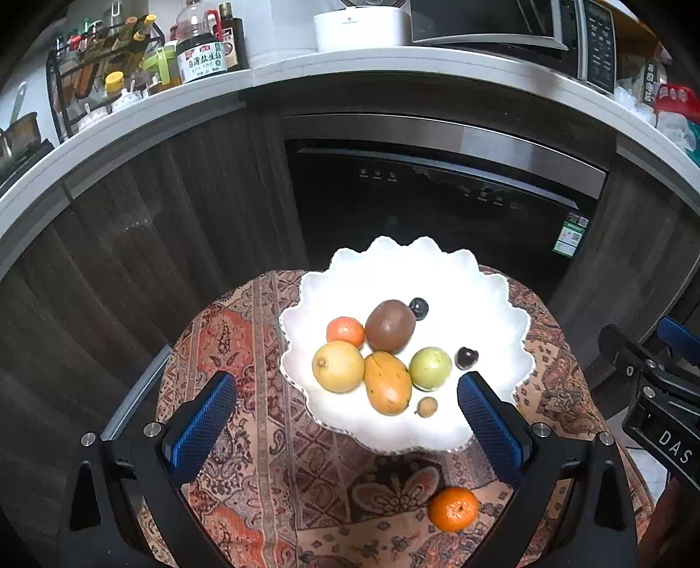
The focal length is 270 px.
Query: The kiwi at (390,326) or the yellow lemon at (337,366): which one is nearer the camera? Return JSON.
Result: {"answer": "yellow lemon"}
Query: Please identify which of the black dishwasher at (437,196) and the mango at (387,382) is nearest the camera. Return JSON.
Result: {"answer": "mango"}
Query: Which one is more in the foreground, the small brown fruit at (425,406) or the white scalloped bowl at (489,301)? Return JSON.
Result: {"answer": "small brown fruit"}
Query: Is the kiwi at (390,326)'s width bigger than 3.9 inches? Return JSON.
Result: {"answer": false}
